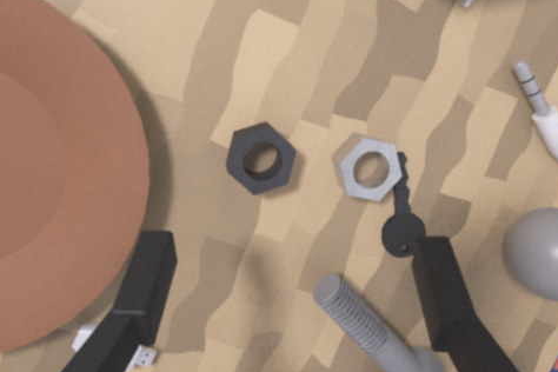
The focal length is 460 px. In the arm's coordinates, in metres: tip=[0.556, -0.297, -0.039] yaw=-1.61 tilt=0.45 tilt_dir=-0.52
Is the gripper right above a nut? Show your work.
Nut: at (266, 175)
Spot straight below the gripper: (264, 187)
Offset right in the picture ≈ 0.002 m
Offset up in the picture ≈ 0.004 m
Picture right, in the arm's axes = (cos(yaw), sin(yaw)) = (cos(-1.61), sin(-1.61)) = (-0.039, -0.999)
Picture up, in the arm's axes = (-sin(yaw), cos(yaw)) = (0.999, -0.039)
Move = offset right × picture right + offset up × picture up = 0.002 × (-0.039, -0.999) + 0.004 × (0.999, -0.039) = (0.004, -0.002) m
Goal = tip + move = (0.556, -0.297) + (0.004, -0.002) = (0.560, -0.299) m
Length of the move = √(0.004² + (-0.002)²) = 0.004 m
Lined up (within 0.02 m)? 0.004 < 0.02, so yes
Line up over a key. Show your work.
Key: at (402, 219)
Spot straight below the gripper: (264, 187)
Offset right in the picture ≈ 0.068 m
Offset up in the picture ≈ -0.021 m
Picture right, in the arm's axes = (cos(yaw), sin(yaw)) = (cos(-1.61), sin(-1.61)) = (-0.039, -0.999)
Picture up, in the arm's axes = (-sin(yaw), cos(yaw)) = (0.999, -0.039)
Move = offset right × picture right + offset up × picture up = 0.068 × (-0.039, -0.999) + (-0.021) × (0.999, -0.039) = (-0.024, -0.067) m
Goal = tip + move = (0.556, -0.297) + (-0.024, -0.067) = (0.532, -0.364) m
Length of the move = √((-0.024)² + (-0.067)²) = 0.071 m
Lined up already (within 0.02 m)? 0.071 ≥ 0.02, so no
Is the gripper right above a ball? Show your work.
Ball: at (557, 254)
Spot straight below the gripper: (264, 187)
Offset right in the picture ≈ 0.124 m
Offset up in the picture ≈ -0.028 m
Picture right, in the arm's axes = (cos(yaw), sin(yaw)) = (cos(-1.61), sin(-1.61)) = (-0.039, -0.999)
Picture up, in the arm's axes = (-sin(yaw), cos(yaw)) = (0.999, -0.039)
Move = offset right × picture right + offset up × picture up = 0.124 × (-0.039, -0.999) + (-0.028) × (0.999, -0.039) = (-0.033, -0.123) m
Goal = tip + move = (0.556, -0.297) + (-0.033, -0.123) = (0.523, -0.420) m
Length of the move = √((-0.033)² + (-0.123)²) = 0.127 m
Lined up (within 0.02 m)? 0.127 ≥ 0.02, so no
